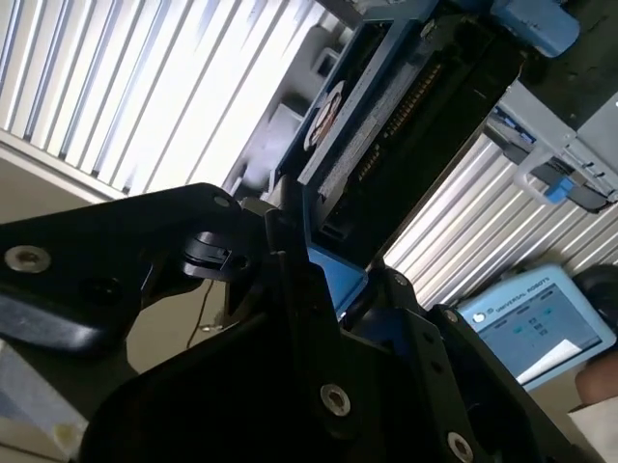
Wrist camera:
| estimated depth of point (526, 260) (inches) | 21.1 |
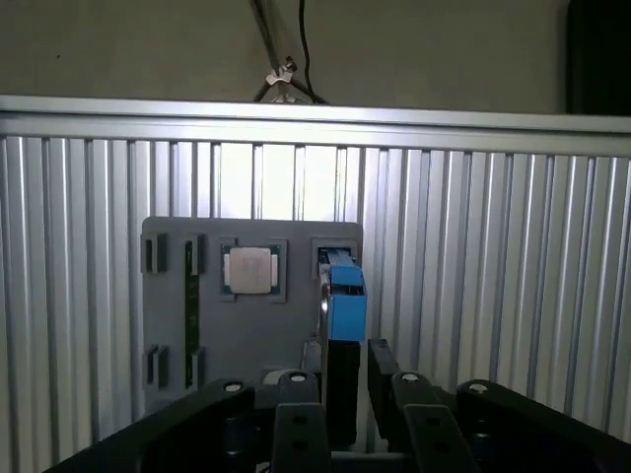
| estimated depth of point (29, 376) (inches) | 15.0 |
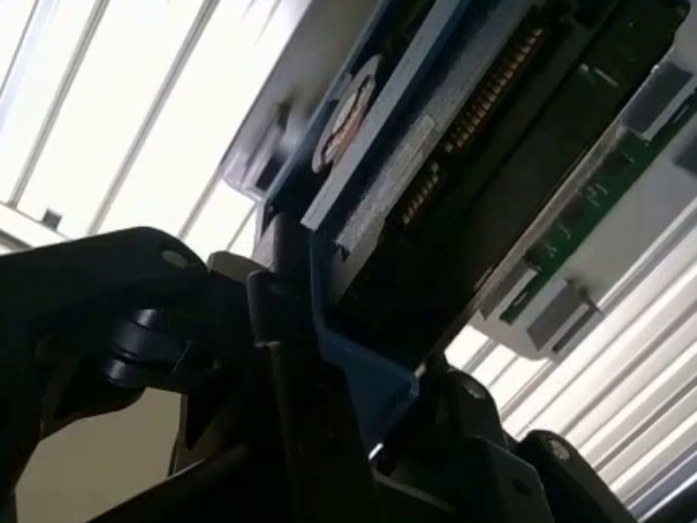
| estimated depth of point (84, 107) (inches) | 11.7 |
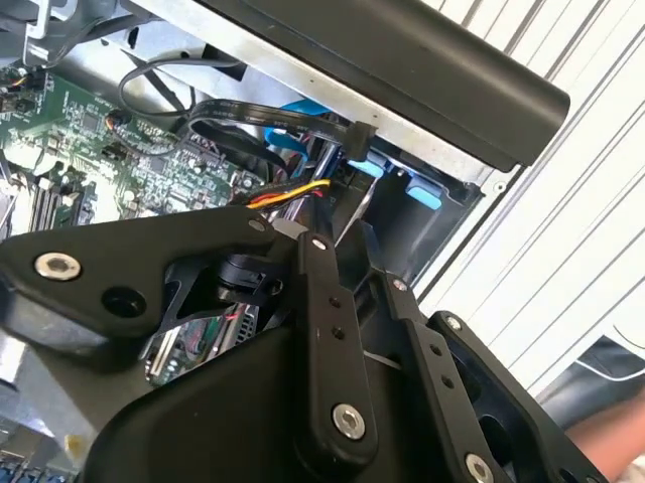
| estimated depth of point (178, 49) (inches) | 8.4 |
